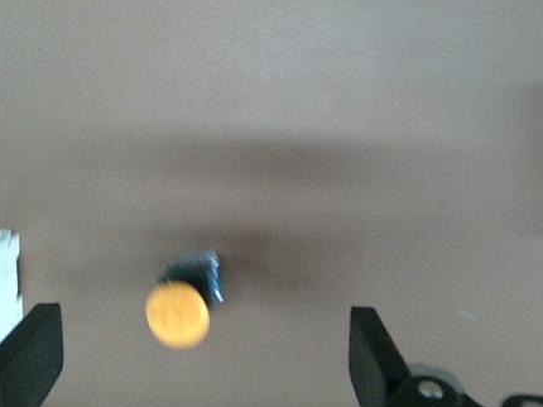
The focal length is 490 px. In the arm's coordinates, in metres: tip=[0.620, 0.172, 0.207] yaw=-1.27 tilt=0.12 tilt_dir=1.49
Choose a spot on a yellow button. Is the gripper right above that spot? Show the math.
Yellow button: pixel (177, 310)
Spot straight below the gripper: (256, 200)
Gap right in the picture ~ -0.044 m
Gap up in the picture ~ -0.054 m
Picture right, in the arm's axes = (cos(yaw), sin(yaw)) = (cos(-1.27), sin(-1.27)) = (0.296, -0.955)
Picture up, in the arm's axes = (-sin(yaw), cos(yaw)) = (0.955, 0.296)
Move = gap right * picture right + gap up * picture up = -0.044 * (0.296, -0.955) + (-0.054) * (0.955, 0.296) = (-0.065, 0.026) m
Target = tip + move = (0.620, 0.172) + (-0.065, 0.026) = (0.555, 0.198) m
Distance to move = sqrt((-0.065)**2 + 0.026**2) = 0.070 m
Lined up (within 0.02 m)? 0.070 >= 0.02, so no
